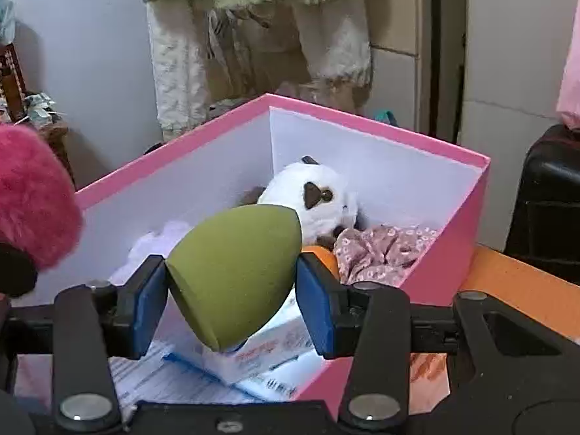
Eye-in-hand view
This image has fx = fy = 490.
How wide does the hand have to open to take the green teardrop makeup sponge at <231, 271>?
Maybe 45 mm.

